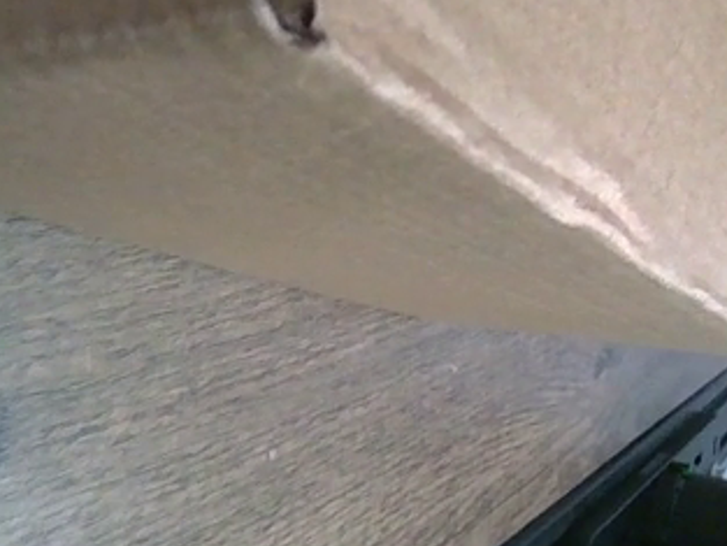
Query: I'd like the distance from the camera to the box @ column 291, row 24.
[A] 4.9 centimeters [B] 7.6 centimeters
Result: [A] 4.9 centimeters
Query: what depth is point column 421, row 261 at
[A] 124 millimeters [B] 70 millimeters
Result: [A] 124 millimeters
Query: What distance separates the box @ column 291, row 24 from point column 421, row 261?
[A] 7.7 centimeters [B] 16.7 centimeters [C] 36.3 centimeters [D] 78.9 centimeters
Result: [A] 7.7 centimeters
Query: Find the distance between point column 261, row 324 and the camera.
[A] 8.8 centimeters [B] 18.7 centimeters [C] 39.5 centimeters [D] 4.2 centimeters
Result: [B] 18.7 centimeters
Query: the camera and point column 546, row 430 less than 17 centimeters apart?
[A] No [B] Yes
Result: [A] No
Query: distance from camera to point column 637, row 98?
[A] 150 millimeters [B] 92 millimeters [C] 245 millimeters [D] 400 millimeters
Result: [B] 92 millimeters
